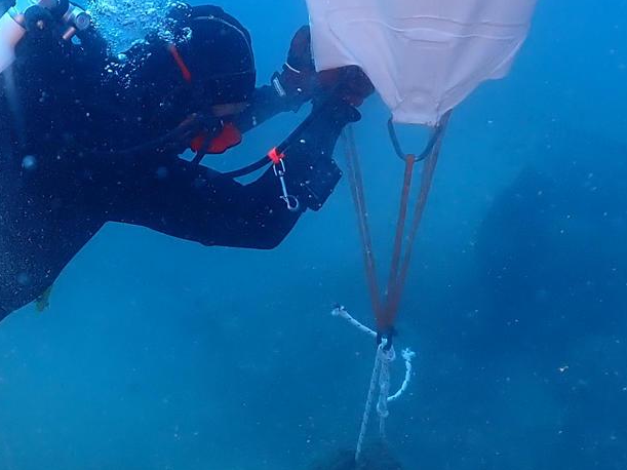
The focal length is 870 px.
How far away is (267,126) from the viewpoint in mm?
11624

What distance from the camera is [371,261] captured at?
4145 millimetres

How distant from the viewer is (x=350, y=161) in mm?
4234

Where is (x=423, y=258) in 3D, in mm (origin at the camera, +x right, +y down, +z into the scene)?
(1144, 221, 10276)

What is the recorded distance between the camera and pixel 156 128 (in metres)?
3.24

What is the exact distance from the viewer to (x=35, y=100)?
3.09 metres

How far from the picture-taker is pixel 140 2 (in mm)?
4506

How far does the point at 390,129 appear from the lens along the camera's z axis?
12.5 ft

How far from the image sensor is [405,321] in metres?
9.55

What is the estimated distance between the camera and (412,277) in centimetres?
1006
